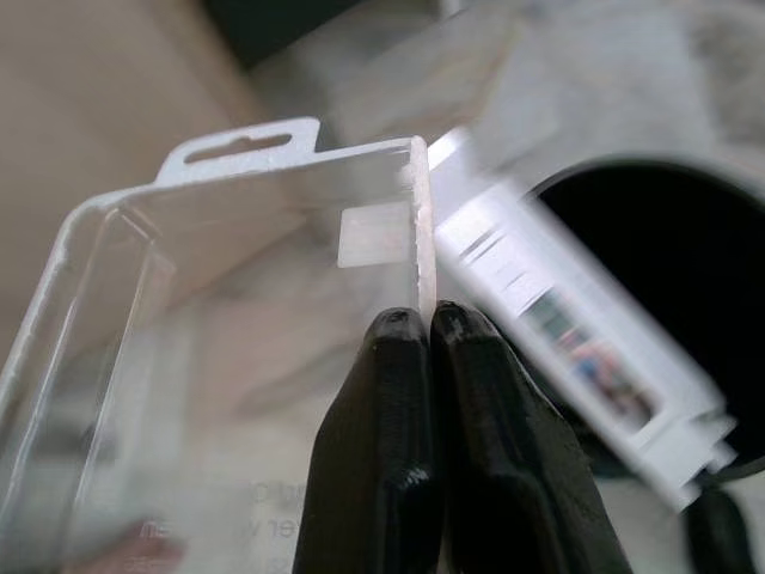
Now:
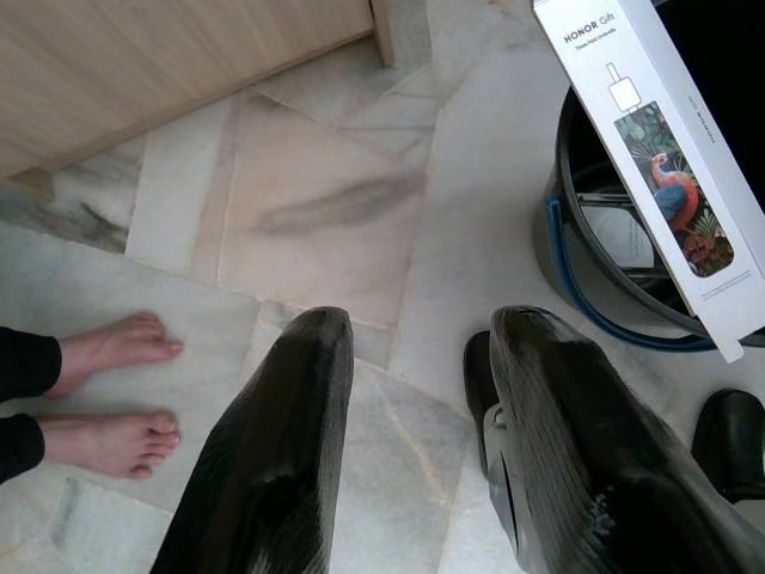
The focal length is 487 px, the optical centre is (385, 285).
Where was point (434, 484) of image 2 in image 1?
out of view
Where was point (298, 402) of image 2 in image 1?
on the gripper
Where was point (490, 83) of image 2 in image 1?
hidden
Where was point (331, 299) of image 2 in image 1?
hidden
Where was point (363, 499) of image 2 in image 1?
out of view
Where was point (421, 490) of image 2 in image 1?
out of view
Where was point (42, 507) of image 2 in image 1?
out of view
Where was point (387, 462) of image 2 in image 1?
out of view
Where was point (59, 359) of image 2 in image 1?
out of view
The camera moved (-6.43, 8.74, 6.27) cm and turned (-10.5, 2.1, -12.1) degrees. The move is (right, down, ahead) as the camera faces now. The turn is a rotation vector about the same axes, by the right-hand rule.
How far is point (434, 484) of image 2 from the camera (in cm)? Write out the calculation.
Match in image 1: out of view, so can't triangulate
Estimated depth: about 62.3 cm
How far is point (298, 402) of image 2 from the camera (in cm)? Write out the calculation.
Match in image 1: it moves with the camera, so can't triangulate
Estimated depth: about 6.4 cm
